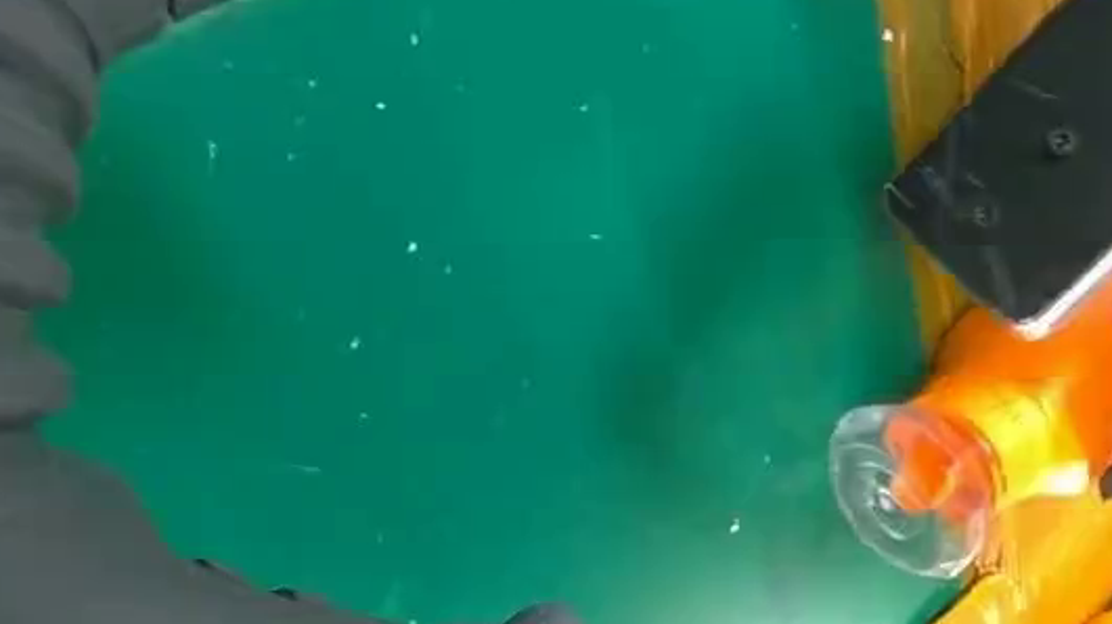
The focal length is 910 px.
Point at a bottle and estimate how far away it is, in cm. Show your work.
Location: (1022, 419)
Endpoints: (973, 310), (1090, 487)
Size in pixels = sqrt((1090 - 973)^2 + (487 - 310)^2) = 212 px
Physical size ≈ 7.5 cm
Depth = focal length * physical size / size in pixels = 910 * 7.5 / 212 = 32.2 cm
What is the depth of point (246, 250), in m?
0.18
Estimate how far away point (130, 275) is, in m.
0.17
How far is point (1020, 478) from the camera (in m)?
0.29
